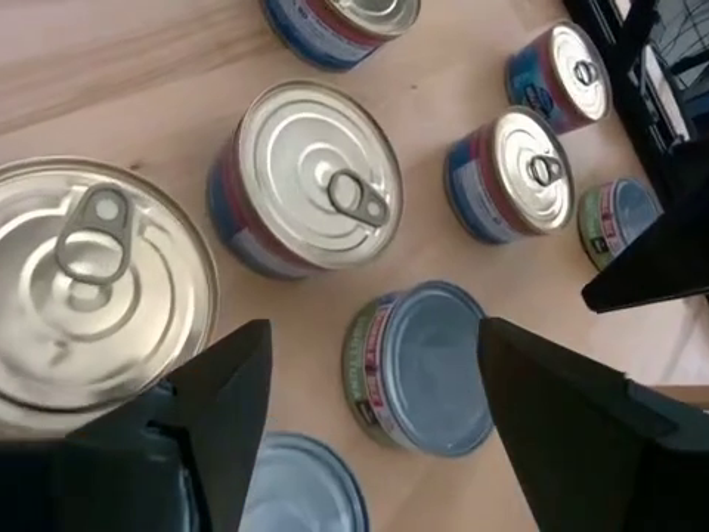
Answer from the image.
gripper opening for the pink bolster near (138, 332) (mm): Not in frame
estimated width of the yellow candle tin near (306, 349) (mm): No yellow candle tin visible
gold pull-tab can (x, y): (58, 293)
